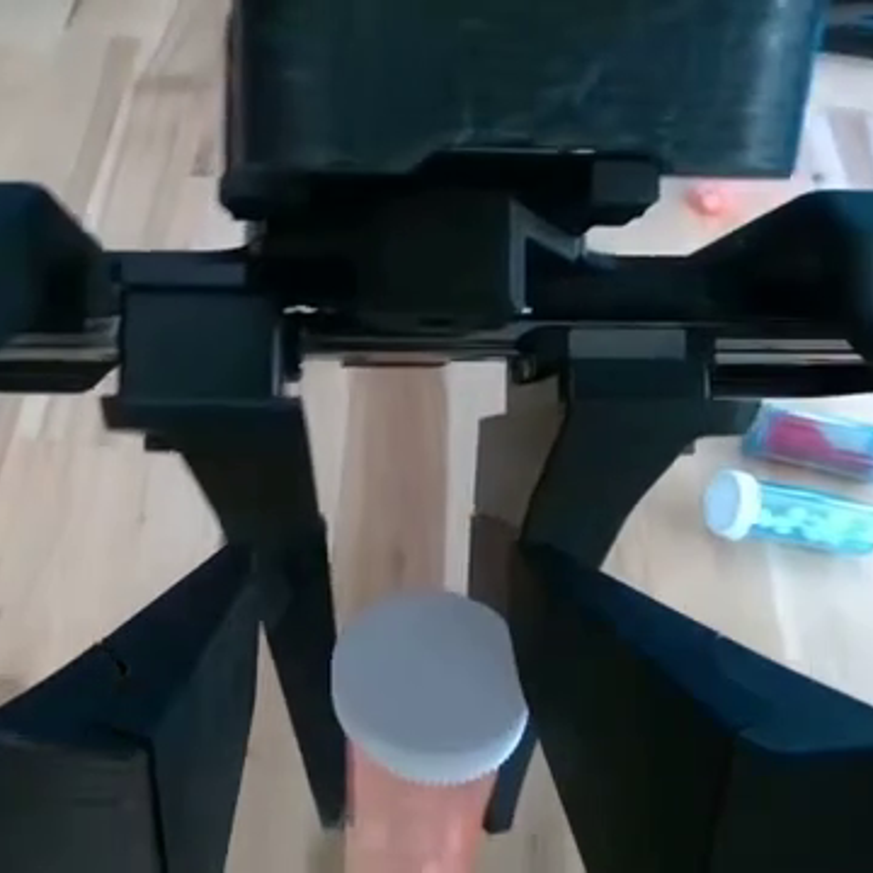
what correction lines the end effector up with the white cap at pixel (428, 682)? horizontal and vertical
Use mm. Answer: Right: 4 mm, down: 12 mm
